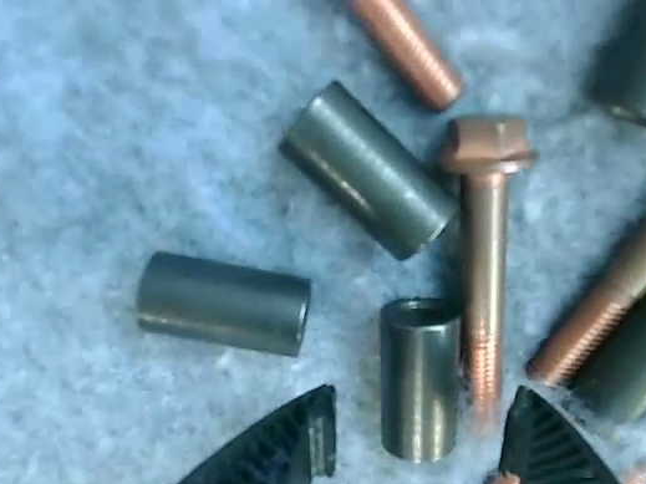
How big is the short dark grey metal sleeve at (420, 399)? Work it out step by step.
Real size ~ 3.8 cm
Endpoints: (420, 297), (420, 462)
Size in the image = 462 - 297 = 165 px
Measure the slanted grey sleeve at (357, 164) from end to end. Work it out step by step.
Real size ~ 3.4 cm
Endpoints: (303, 110), (433, 239)
Size in the image = sqrt((433 - 303)**2 + (239 - 110)**2) = 183 px
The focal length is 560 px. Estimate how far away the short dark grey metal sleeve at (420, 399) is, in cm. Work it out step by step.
Distance = focal length * real size / size in the image = 560 * 3.8 / 165 = 12.9 cm
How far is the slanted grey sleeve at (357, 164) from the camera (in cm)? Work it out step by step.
Distance = focal length * real size / size in the image = 560 * 3.4 / 183 = 10.4 cm
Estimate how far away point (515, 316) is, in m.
0.132
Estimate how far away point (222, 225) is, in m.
0.123
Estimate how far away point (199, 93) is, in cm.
11.4
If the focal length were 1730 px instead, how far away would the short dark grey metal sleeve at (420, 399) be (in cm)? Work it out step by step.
Distance = focal length * real size / size in the image = 1730 * 3.8 / 165 = 39.8 cm
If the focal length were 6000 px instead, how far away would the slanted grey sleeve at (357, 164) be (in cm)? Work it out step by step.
Distance = focal length * real size / size in the image = 6000 * 3.4 / 183 = 111.5 cm
